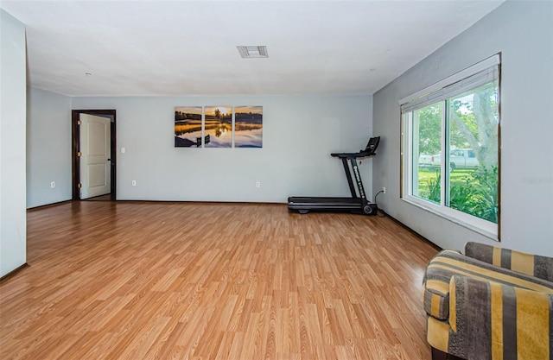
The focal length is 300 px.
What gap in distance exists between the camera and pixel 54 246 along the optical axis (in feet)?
11.2

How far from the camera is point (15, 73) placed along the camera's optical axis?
2643mm

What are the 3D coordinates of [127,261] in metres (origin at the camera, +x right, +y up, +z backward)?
(-1.49, -0.81, -2.99)

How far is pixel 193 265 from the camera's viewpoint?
2889 millimetres

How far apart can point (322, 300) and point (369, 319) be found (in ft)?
1.23

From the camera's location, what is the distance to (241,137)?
636 cm

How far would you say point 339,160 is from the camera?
246 inches

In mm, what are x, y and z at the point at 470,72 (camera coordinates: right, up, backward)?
(1843, 1018, -2832)

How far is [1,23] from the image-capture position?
2.53 meters

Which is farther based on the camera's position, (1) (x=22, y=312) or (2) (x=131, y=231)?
(2) (x=131, y=231)

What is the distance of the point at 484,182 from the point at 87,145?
7.44 meters

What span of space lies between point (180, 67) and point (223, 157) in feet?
8.03

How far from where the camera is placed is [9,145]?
257 cm

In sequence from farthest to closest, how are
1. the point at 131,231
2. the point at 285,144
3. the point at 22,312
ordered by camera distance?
1. the point at 285,144
2. the point at 131,231
3. the point at 22,312

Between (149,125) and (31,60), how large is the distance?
8.58 ft

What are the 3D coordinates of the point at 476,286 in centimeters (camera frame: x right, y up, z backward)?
(90, -48, -134)

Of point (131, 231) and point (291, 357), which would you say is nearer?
point (291, 357)

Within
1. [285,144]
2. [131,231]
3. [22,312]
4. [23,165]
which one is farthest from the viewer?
[285,144]

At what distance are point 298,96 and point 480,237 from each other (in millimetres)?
4432

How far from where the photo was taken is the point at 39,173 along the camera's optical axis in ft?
18.9

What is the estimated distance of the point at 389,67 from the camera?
4.24 meters

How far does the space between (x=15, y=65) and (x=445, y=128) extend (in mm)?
4363

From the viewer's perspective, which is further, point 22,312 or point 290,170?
point 290,170
